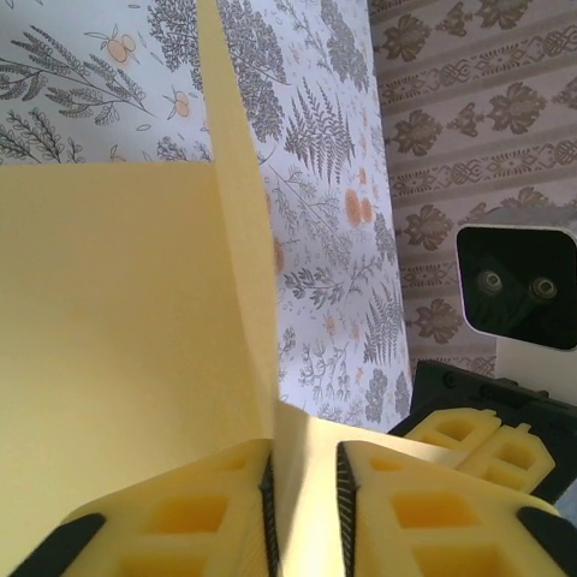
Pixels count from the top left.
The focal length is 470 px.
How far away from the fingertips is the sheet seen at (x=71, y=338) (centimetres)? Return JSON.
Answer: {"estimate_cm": 12.2}
